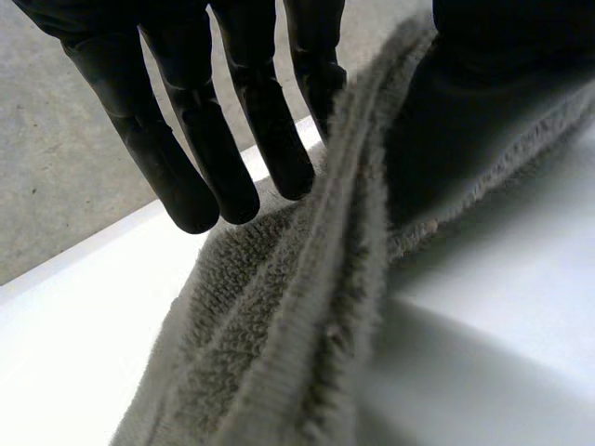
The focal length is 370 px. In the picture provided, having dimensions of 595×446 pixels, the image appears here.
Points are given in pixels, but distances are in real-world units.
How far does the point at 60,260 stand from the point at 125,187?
0.156 m

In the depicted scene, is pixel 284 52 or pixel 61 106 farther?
pixel 284 52

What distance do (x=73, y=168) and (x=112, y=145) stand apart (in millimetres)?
70

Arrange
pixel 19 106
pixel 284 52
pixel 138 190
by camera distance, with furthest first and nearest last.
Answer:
1. pixel 284 52
2. pixel 138 190
3. pixel 19 106

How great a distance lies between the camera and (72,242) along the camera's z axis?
1.893ft

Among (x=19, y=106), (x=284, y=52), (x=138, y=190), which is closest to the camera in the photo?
(x=19, y=106)

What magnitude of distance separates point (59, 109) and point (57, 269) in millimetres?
253

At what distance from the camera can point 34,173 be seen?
1.780 ft

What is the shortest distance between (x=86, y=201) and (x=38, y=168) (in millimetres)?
79

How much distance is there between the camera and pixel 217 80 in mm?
681

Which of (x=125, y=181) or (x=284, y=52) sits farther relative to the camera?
(x=284, y=52)

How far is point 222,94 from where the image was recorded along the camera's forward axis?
69.0cm

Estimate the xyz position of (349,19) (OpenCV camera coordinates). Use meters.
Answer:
(0.117, -0.477, 0.834)

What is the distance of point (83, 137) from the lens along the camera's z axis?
57.3cm

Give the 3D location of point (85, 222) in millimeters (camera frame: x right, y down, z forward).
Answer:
(-343, -6, 586)

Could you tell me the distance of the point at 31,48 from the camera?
52.5cm

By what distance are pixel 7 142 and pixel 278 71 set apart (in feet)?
1.589

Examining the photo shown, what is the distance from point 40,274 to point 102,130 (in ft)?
0.795

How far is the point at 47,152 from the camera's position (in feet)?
1.800

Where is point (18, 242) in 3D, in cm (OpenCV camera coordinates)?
(-41.9, 2.4, 54.0)

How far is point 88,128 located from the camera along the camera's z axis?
57.5 cm

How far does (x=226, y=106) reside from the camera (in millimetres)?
697
